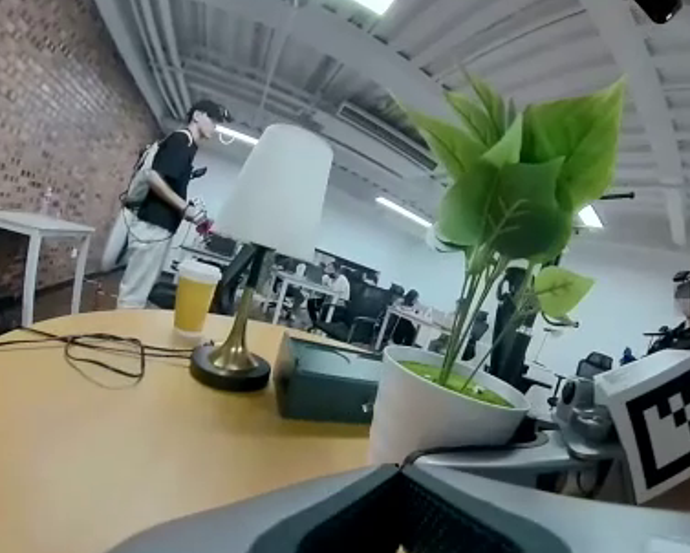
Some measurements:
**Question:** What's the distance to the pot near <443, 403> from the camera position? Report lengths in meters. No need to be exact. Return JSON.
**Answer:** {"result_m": 0.13}

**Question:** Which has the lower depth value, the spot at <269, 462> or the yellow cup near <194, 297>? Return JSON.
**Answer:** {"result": "spot at <269, 462>"}

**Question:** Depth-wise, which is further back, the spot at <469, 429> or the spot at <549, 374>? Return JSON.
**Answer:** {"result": "spot at <549, 374>"}

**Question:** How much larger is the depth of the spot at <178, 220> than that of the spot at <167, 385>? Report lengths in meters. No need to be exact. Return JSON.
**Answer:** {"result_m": 1.39}

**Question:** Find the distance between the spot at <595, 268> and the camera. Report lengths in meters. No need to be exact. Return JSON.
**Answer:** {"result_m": 2.78}

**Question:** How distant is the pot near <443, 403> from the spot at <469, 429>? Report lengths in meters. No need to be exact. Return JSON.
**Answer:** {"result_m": 0.02}

